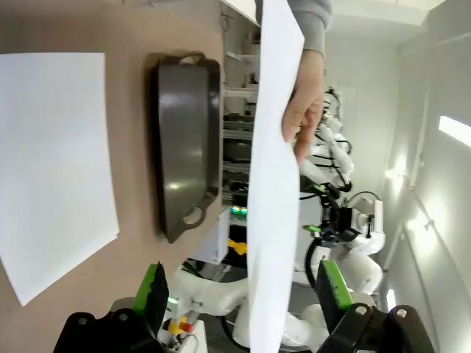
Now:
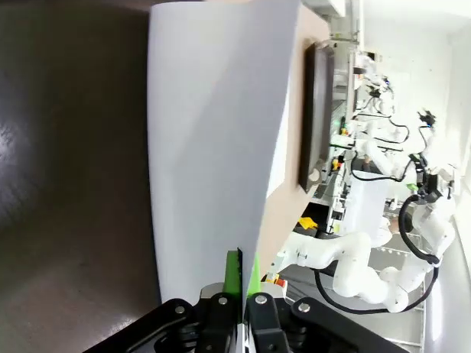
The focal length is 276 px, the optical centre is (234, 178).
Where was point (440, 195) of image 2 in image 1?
[358, 232]
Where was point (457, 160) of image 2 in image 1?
[406, 171]
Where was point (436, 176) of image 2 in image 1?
[350, 210]
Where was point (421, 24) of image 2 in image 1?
[369, 38]
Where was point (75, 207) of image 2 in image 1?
out of view
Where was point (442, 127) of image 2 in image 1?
[390, 141]
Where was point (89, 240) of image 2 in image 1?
out of view
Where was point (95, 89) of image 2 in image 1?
out of view
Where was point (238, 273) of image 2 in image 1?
on the gripper
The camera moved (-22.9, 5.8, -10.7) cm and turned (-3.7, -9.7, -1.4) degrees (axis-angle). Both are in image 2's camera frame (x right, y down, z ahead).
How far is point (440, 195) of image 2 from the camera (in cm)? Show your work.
Same point in image 1: (358, 232)
Lens distortion: too large to triangulate
Depth by eye ≈ 66.4 cm
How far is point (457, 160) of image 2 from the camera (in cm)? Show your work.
Same point in image 1: (406, 171)
Lens distortion: too large to triangulate
Depth by eye ≈ 347.0 cm
